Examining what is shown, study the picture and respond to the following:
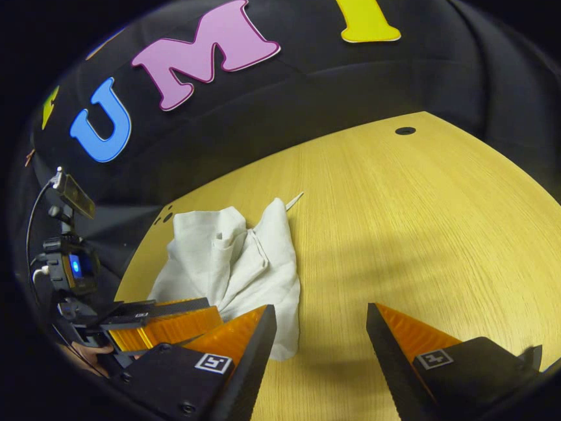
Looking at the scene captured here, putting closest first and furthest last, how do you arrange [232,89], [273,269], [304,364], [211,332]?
[211,332], [304,364], [273,269], [232,89]

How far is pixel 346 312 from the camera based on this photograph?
193mm

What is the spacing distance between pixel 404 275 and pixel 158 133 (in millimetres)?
751

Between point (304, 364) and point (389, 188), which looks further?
point (389, 188)

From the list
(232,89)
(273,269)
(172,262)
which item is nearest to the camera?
(273,269)

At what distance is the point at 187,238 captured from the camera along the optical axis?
319 mm

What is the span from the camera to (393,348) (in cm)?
7.3

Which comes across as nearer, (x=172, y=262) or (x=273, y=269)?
(x=273, y=269)

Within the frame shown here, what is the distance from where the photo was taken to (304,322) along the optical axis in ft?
0.68

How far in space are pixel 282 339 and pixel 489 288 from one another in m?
0.24

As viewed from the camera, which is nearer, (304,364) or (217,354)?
(217,354)

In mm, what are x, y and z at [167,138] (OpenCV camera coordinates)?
(-380, -265, 577)

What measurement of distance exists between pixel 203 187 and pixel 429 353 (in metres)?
0.81

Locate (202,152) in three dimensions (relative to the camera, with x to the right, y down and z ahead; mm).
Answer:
(-268, -219, 641)

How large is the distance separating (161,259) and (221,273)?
1.207 ft

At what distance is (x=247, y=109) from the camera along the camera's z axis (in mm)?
525

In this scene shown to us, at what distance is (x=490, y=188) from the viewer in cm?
19.5

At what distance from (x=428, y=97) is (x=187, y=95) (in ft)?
2.33

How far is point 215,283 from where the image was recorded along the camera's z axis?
0.921ft

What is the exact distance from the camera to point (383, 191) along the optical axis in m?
0.31

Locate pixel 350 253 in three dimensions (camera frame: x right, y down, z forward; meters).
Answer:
(0.089, 0.063, 0.252)

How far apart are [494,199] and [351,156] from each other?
326mm

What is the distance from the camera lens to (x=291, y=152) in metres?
0.62
